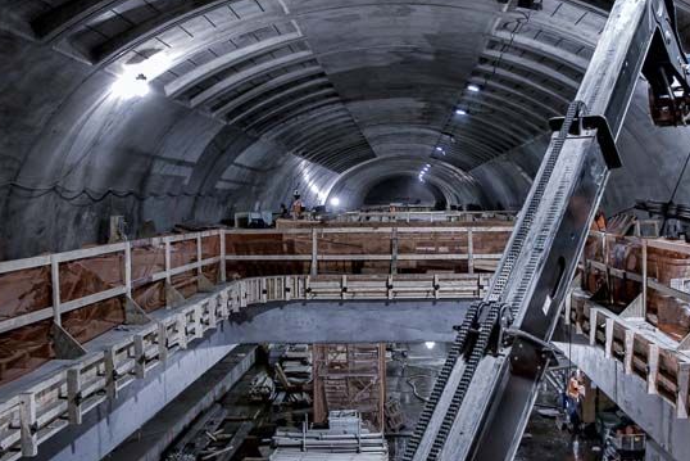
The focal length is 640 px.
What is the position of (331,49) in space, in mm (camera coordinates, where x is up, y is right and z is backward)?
(4307, -302, -15188)

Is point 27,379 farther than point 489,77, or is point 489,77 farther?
point 489,77

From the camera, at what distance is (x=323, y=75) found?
1764 centimetres

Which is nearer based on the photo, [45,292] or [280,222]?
[45,292]

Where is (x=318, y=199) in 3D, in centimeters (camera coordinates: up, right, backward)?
(189, -153, -3920)

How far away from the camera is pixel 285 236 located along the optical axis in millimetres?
13005

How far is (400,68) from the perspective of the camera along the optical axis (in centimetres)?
1735

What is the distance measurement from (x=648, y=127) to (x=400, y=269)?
21.5ft

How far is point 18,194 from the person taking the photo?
12.4 metres

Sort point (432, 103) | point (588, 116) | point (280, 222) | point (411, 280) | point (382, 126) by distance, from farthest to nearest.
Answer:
point (382, 126) → point (432, 103) → point (280, 222) → point (411, 280) → point (588, 116)

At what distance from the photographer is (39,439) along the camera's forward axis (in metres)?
6.08

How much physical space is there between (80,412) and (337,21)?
30.8ft

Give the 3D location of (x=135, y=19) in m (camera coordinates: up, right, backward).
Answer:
(3.62, -3.57, -11.31)

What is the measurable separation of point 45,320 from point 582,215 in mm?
5844

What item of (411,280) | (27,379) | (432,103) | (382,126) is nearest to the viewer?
(27,379)

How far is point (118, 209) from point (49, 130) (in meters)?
4.63

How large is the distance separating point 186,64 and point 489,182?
23264 mm

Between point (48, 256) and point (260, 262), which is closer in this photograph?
point (48, 256)

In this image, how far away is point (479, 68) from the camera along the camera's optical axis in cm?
1658

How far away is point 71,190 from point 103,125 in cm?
168

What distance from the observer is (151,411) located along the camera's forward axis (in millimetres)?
9510

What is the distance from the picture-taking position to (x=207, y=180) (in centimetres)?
2077

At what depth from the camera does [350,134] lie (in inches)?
1122
